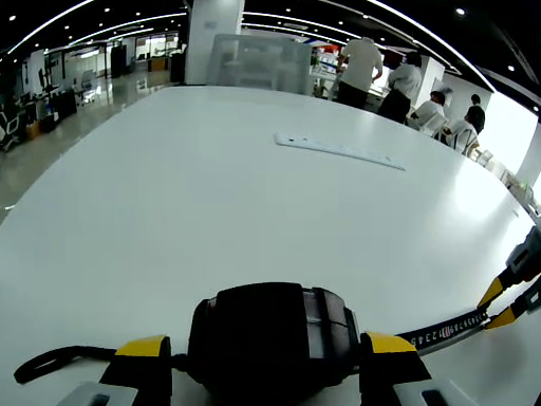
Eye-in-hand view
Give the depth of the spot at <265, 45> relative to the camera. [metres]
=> approximately 0.854 m
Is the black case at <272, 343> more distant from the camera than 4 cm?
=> yes
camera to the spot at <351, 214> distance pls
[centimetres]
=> approximately 25.9 cm
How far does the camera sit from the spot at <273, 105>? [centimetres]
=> approximately 60.1 cm
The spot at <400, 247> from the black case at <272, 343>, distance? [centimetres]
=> approximately 22.2 cm
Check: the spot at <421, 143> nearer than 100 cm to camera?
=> yes
